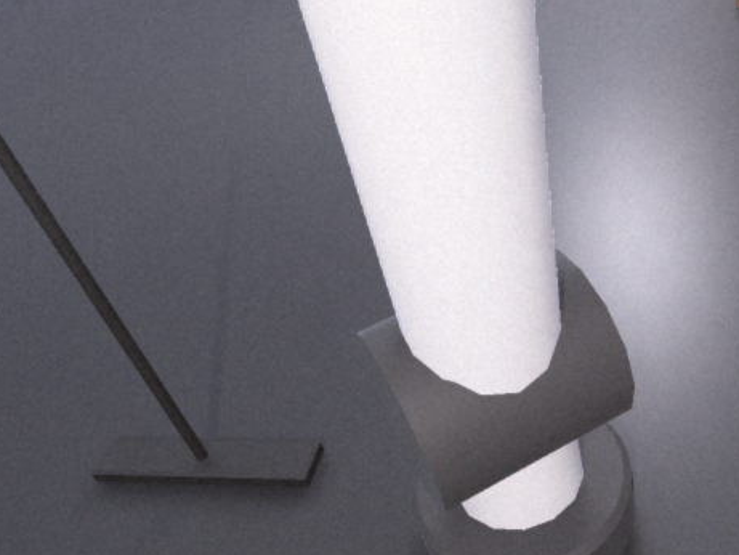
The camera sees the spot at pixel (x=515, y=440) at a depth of 33 centimeters.
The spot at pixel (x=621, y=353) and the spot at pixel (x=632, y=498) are 11 centimeters apart.
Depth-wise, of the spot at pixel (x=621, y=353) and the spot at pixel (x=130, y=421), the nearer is the spot at pixel (x=621, y=353).
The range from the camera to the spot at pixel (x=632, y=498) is 39 centimeters.
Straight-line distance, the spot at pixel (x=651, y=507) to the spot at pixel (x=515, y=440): 14 centimeters.
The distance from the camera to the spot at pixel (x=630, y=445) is 45 centimeters.
